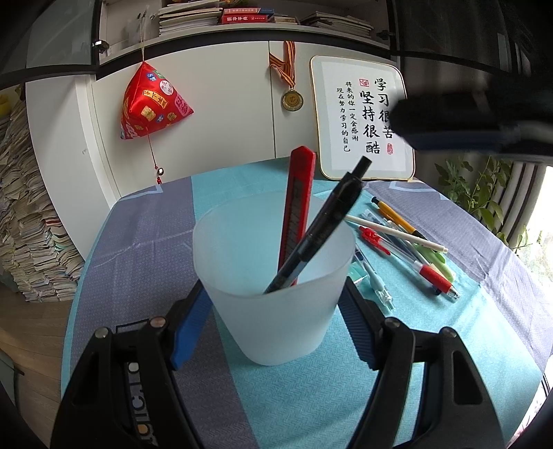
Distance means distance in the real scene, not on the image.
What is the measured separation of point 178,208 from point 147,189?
133 mm

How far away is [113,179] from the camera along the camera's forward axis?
1.609 ft

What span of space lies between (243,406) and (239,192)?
0.923 feet

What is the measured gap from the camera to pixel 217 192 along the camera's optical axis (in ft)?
1.071

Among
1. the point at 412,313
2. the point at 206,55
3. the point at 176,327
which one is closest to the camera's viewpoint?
the point at 176,327

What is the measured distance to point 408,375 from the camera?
0.146 feet

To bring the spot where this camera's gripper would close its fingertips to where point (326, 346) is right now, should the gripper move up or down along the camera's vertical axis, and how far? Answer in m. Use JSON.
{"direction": "down", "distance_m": 0.053}

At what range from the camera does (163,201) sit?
12.34 inches

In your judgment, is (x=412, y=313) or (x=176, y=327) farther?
(x=412, y=313)

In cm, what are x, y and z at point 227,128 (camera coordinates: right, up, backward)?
(-14.3, 27.7, -54.4)

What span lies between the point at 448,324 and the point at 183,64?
697 millimetres

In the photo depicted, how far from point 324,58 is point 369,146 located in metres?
0.187

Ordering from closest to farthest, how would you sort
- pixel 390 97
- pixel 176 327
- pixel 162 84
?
pixel 176 327, pixel 390 97, pixel 162 84

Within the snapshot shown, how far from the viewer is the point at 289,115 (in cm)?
58.1

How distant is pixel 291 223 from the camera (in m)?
0.120

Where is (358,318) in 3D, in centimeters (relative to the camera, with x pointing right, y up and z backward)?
(3.6, -4.1, -8.3)

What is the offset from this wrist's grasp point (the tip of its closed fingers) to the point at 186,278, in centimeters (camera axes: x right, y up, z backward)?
(-8.9, -1.7, -5.7)

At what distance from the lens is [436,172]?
24.87 inches

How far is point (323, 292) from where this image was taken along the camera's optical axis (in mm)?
81

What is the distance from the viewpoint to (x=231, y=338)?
141 millimetres

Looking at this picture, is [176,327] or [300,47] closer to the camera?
[176,327]

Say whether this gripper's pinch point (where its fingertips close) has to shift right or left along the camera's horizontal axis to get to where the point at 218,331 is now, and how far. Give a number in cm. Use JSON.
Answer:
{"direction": "left", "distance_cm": 4.6}

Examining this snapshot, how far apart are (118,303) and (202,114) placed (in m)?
0.512

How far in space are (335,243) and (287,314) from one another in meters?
0.051

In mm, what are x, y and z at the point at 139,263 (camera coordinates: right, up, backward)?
(-158, -43, -202)

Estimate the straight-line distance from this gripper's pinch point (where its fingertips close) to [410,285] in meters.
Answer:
0.135

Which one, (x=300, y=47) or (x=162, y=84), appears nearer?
(x=162, y=84)
